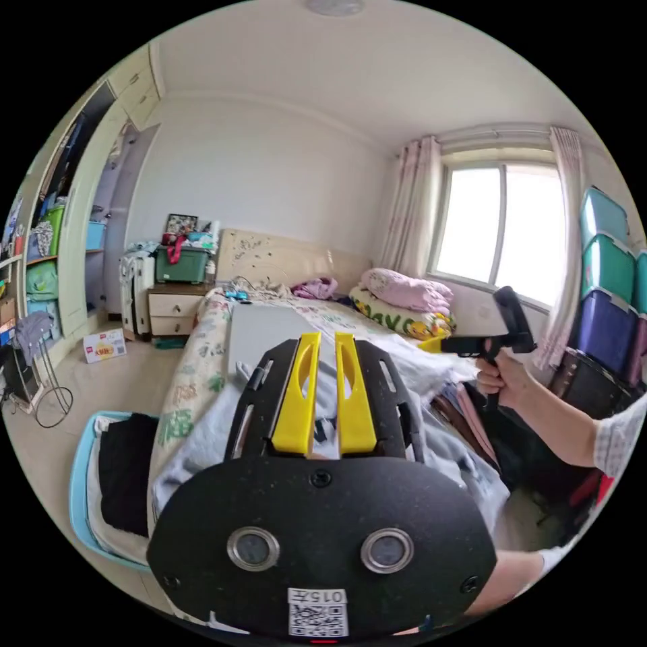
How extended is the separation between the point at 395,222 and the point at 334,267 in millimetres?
1210

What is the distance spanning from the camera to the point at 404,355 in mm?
838

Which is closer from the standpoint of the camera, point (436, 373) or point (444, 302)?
point (436, 373)

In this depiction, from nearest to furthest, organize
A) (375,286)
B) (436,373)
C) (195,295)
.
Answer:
(436,373), (195,295), (375,286)

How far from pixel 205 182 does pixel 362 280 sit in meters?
2.504

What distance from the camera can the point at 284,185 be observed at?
220.5 cm

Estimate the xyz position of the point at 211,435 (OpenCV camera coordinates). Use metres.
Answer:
(-0.276, 0.252, 0.365)

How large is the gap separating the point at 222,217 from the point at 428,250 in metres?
2.849

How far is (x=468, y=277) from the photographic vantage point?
2.016 meters

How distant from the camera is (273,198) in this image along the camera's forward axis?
2218 millimetres

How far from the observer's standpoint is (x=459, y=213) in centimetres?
198.0

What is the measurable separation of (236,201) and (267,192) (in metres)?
0.448

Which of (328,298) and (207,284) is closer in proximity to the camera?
(207,284)

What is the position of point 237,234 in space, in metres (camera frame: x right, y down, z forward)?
(-1.154, -1.234, 2.137)

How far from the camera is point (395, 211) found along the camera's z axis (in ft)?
8.374

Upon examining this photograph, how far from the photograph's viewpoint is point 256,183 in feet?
6.694

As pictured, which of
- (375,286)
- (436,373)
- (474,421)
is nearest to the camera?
(474,421)

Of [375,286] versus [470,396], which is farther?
[375,286]

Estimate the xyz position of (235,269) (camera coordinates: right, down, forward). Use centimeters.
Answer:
(-116.2, -77.6, 220.5)

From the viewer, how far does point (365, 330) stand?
1.586 m

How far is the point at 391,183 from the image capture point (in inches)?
102.86

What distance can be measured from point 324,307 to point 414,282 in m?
0.985

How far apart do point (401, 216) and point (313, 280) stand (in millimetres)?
1666
